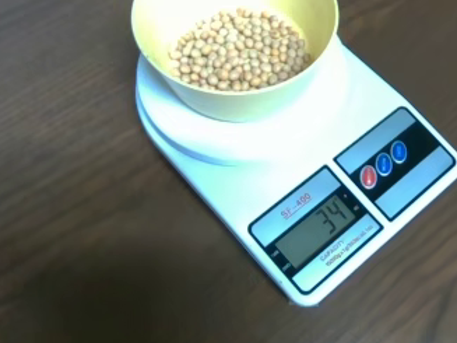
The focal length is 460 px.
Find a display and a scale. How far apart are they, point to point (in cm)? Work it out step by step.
Display: pixel (322, 226), depth ≈ 28.0 cm
Scale: pixel (315, 177), depth ≈ 28.9 cm
Offset in the image plane ≈ 3.1 cm
Depth offset = 28.9 - 28.0 = 0.9 cm
Straight-line distance = √(offset in the image plane² + depth offset²) = √(3.1² + 0.9²) = 3.2 cm
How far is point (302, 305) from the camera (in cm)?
26.5
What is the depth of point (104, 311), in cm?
27.2
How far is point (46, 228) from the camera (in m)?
0.290
